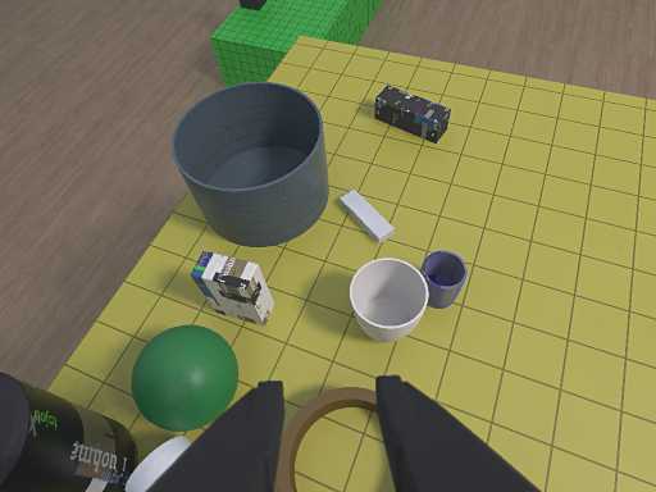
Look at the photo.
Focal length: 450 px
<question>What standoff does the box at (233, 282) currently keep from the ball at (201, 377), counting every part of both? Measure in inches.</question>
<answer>0.9</answer>
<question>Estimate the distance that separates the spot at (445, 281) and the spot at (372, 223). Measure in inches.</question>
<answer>3.0</answer>
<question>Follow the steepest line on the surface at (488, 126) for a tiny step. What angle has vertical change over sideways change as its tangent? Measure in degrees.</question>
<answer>0</answer>
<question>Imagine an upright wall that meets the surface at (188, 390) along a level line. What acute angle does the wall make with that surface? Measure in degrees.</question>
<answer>52</answer>
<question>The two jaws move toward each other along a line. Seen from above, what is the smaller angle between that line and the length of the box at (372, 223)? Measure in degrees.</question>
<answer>56</answer>
